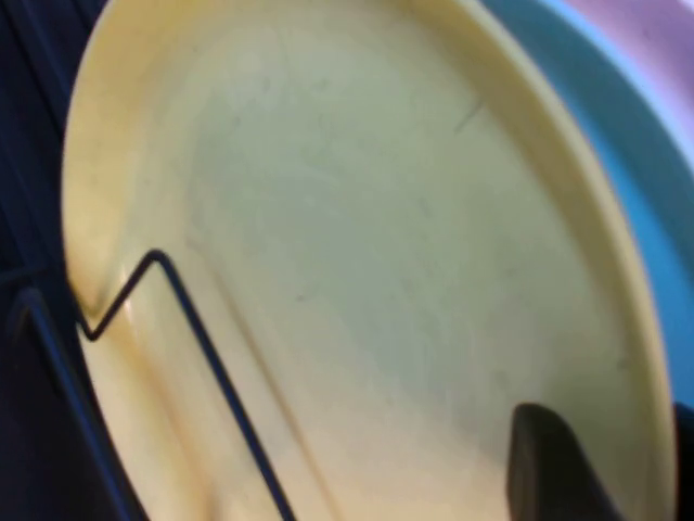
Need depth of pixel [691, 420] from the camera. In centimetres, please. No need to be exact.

11 centimeters.

